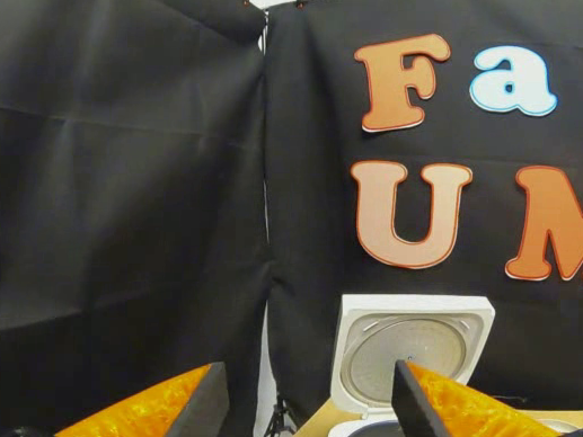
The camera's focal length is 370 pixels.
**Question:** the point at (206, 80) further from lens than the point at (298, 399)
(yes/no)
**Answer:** no

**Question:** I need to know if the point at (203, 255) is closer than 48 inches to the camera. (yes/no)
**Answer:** yes

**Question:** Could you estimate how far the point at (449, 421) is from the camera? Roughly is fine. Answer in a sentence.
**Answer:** The point at (449, 421) sits about 4 inches away.

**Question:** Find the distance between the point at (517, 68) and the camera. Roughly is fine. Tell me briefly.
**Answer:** 28 inches from the camera.

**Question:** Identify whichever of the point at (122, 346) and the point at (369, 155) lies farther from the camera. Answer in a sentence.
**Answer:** The more distant is the point at (369, 155).

